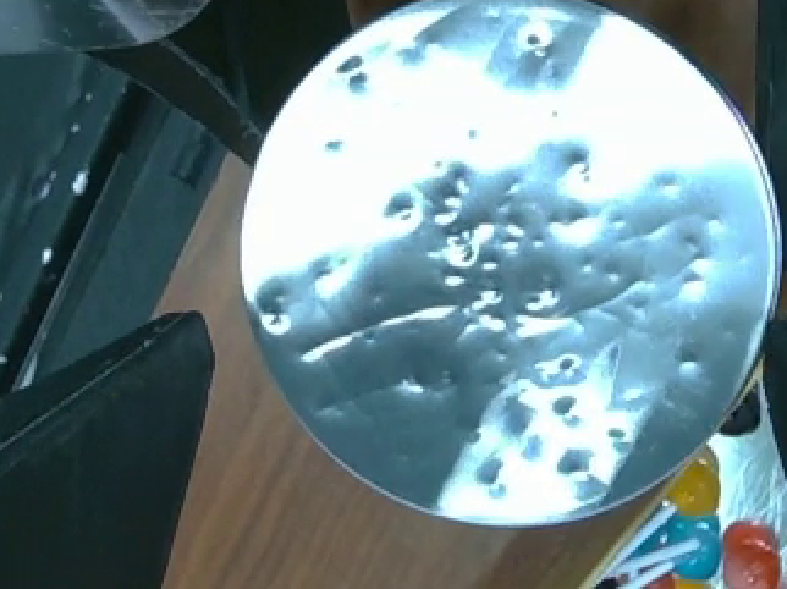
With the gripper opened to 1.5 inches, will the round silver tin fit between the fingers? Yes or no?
No
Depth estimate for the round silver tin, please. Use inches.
That's 5.7 inches.
